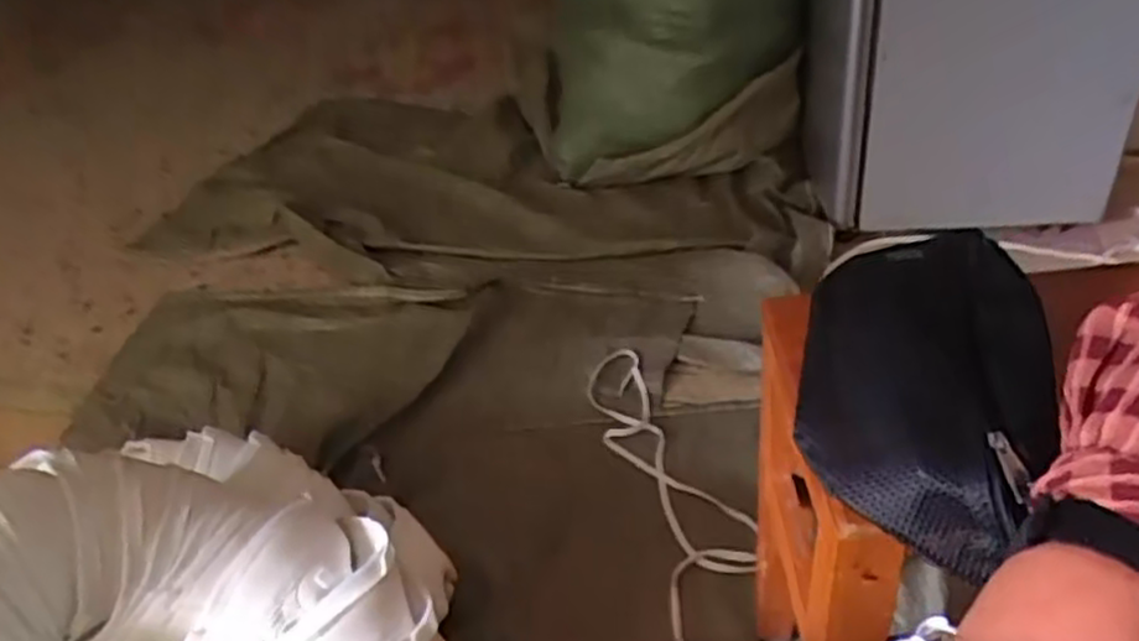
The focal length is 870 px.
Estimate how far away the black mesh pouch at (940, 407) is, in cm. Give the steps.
Endpoints: (973, 230), (973, 584)
True size ≈ 22.2 cm
Size in pixels = 584 − 230 = 354 px
Depth = focal length × true size ÷ size in pixels = 870 × 22.2 ÷ 354 = 54.6 cm
